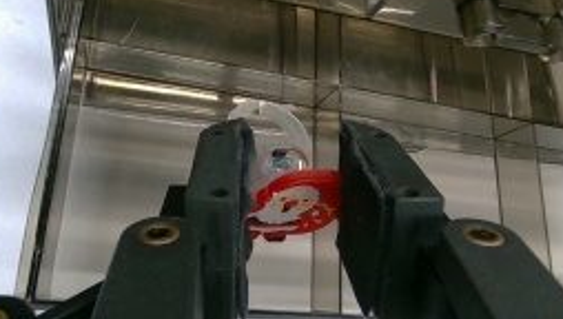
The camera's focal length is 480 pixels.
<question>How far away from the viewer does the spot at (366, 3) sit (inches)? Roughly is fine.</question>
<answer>5 in.</answer>
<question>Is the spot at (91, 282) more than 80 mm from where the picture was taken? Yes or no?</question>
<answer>Yes.</answer>
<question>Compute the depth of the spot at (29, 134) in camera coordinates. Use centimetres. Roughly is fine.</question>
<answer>16 cm.</answer>
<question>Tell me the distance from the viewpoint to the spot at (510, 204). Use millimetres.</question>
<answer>211 mm.</answer>
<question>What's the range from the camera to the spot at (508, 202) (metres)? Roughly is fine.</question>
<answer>0.21 m.</answer>
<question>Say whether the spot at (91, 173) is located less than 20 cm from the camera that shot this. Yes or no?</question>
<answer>Yes.</answer>
